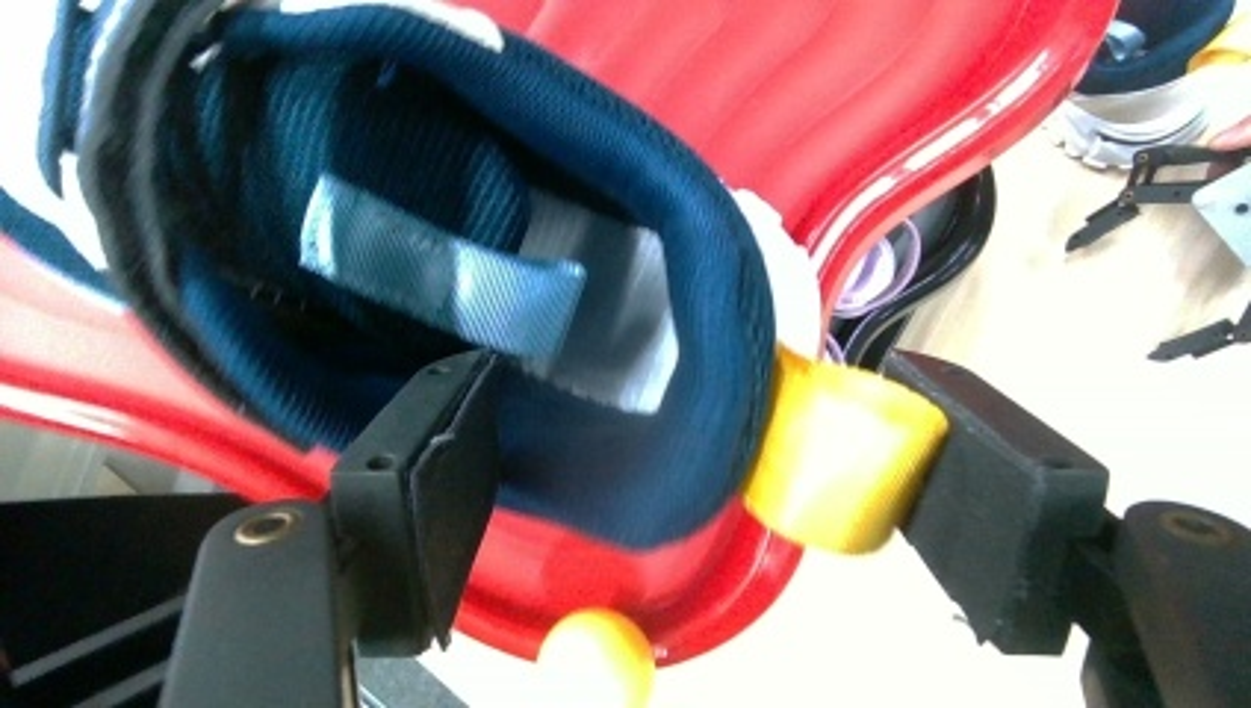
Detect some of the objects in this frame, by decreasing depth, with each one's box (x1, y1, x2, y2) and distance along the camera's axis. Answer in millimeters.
1. red plastic tray: [0, 0, 1115, 664]; 179 mm
2. yellow ball: [537, 608, 655, 708]; 160 mm

